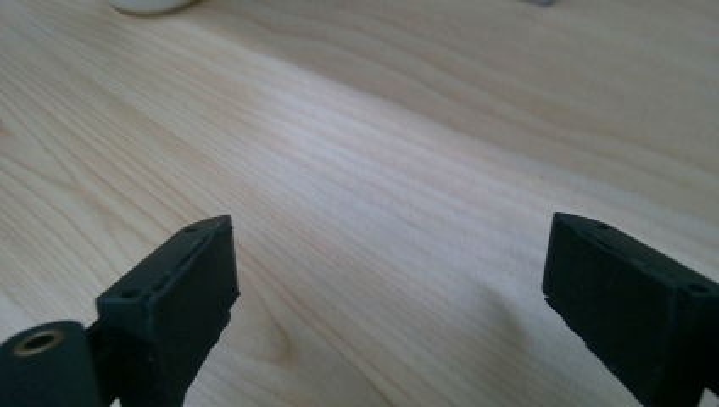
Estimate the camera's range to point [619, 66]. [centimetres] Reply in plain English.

Measured from the camera, point [619, 66] is 15.9 centimetres away.

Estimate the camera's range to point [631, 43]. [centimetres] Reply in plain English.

Measured from the camera, point [631, 43] is 16.4 centimetres away.

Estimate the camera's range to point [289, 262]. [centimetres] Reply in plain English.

Measured from the camera, point [289, 262] is 12.5 centimetres away.

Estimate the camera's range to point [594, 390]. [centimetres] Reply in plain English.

Measured from the camera, point [594, 390] is 10.5 centimetres away.

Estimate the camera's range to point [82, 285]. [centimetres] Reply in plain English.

Measured from the camera, point [82, 285] is 12.3 centimetres away.

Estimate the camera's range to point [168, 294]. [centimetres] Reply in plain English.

Measured from the camera, point [168, 294] is 6.1 centimetres away.

